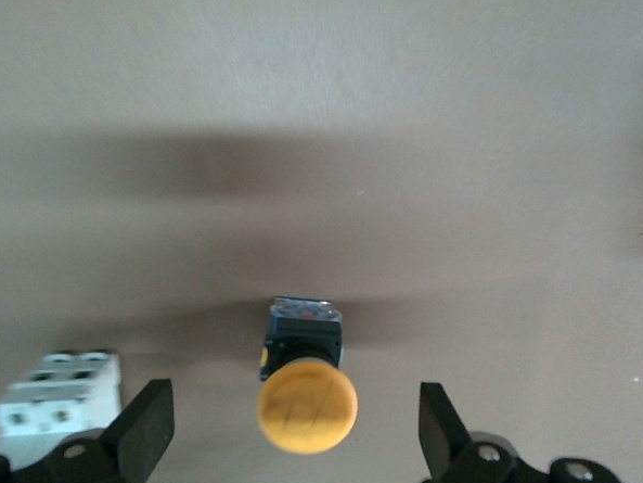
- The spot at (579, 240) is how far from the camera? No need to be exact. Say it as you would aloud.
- twenty-four centimetres
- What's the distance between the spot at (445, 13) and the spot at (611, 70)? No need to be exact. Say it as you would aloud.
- ten centimetres
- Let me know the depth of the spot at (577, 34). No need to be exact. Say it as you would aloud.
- twenty-one centimetres
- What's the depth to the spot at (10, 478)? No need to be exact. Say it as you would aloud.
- ten centimetres
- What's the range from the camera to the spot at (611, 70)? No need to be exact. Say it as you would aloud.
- twenty-two centimetres
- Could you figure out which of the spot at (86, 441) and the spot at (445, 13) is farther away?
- the spot at (445, 13)
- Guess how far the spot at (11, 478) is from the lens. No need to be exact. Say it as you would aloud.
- ten centimetres
